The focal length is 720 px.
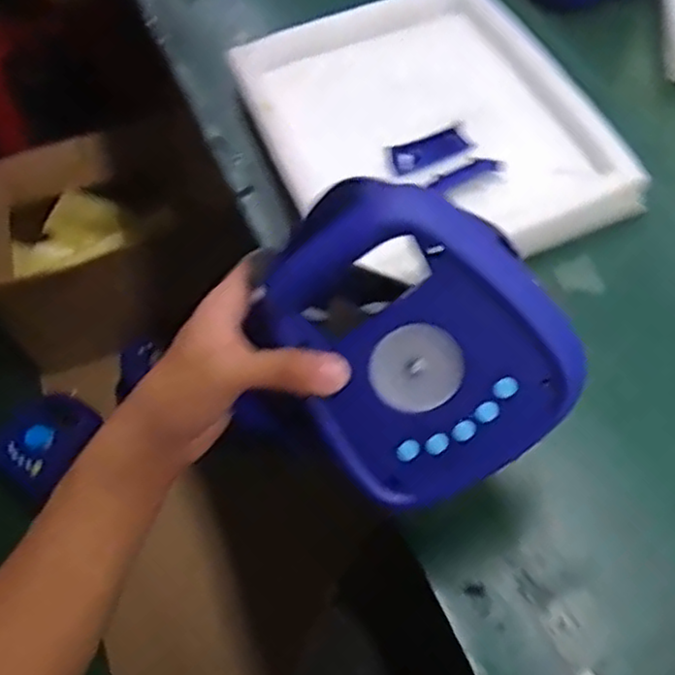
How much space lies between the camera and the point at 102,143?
1404 millimetres

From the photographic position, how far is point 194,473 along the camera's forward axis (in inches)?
35.24

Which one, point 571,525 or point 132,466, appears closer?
point 132,466

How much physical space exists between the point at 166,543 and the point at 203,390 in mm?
563

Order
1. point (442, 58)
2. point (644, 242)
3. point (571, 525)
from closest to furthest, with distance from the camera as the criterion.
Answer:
point (571, 525) < point (644, 242) < point (442, 58)

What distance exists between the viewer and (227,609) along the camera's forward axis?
36.35 inches

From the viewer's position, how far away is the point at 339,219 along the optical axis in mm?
419

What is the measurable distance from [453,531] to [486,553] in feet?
0.089

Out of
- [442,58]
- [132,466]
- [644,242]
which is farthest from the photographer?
[442,58]

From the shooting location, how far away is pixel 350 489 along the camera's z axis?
36.01 inches

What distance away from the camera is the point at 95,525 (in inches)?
17.25

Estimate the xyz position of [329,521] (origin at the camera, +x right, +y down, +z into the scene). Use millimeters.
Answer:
(-9, 235, 919)

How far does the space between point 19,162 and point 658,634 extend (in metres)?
1.323

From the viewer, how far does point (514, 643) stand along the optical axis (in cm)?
46.3

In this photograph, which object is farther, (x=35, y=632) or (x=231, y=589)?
(x=231, y=589)

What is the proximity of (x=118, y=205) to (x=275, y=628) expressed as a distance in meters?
0.871

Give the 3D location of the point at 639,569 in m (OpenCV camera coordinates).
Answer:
(0.209, 0.161, 0.475)

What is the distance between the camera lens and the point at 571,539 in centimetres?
49.2

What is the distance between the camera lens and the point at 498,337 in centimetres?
40.7

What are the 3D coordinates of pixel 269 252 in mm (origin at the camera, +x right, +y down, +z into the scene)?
(-42, -53, 457)

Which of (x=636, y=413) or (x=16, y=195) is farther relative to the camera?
(x=16, y=195)

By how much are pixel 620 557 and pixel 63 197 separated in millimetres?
1266

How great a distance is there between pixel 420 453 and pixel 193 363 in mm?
143
